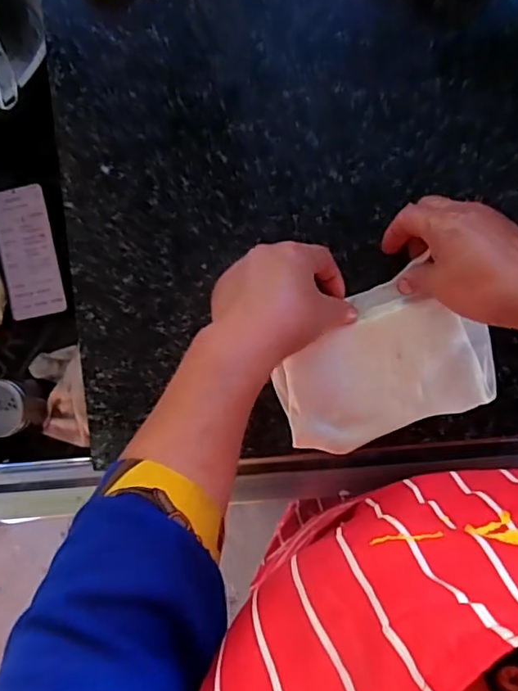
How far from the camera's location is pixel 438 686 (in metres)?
0.142

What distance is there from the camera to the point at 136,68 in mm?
492

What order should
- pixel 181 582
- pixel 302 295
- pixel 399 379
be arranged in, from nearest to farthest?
pixel 181 582
pixel 302 295
pixel 399 379

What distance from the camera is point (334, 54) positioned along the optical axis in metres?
0.473

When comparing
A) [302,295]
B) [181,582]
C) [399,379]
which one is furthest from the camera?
[399,379]

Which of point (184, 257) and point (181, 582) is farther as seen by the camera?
point (184, 257)

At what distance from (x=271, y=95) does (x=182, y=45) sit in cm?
8.6

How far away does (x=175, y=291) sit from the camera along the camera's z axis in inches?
19.42

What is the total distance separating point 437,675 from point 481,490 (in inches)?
6.65

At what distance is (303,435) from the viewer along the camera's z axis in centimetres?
46.9

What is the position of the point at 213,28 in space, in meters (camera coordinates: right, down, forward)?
(-0.037, -0.264, 0.480)

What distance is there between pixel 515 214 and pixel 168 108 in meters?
0.300

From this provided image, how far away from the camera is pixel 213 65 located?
0.482 m

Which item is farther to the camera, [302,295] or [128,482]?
[302,295]

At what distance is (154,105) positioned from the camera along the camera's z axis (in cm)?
49.1

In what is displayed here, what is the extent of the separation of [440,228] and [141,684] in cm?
31.6

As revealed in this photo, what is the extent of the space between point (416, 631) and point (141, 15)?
0.505 meters

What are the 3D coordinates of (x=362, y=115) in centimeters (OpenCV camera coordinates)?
(8.5, -18.9, 47.2)

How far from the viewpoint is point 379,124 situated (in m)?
0.469

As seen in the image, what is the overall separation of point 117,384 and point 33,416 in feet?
0.865

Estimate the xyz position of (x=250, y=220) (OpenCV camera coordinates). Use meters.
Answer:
(-0.006, -0.105, 0.484)

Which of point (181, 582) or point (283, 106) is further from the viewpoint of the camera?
point (283, 106)

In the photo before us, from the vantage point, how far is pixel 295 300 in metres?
0.385
